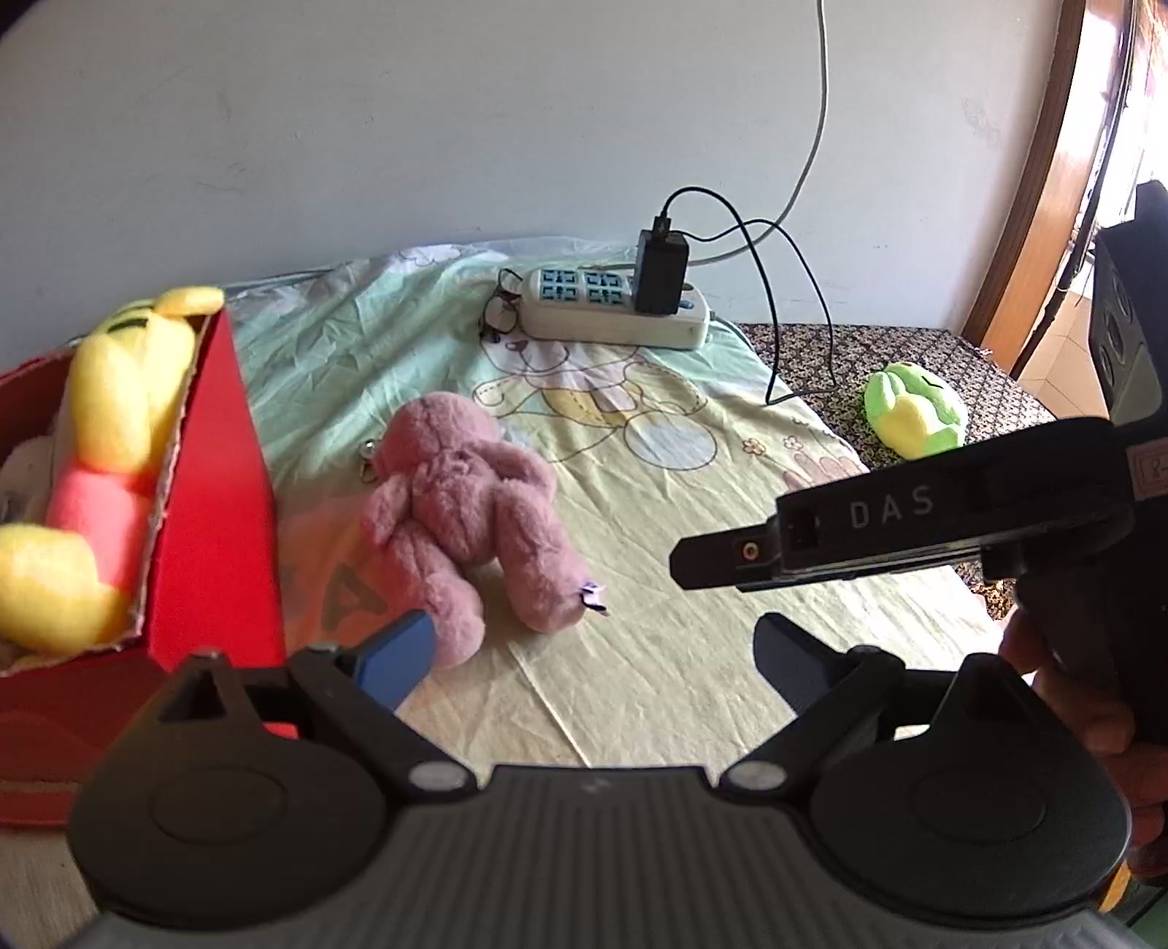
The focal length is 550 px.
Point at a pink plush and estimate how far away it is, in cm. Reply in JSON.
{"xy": [460, 496], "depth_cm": 24.6}
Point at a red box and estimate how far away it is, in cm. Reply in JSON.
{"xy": [212, 588], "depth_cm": 13.9}
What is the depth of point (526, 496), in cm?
25.4
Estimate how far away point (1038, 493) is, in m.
0.079
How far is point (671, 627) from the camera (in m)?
0.264
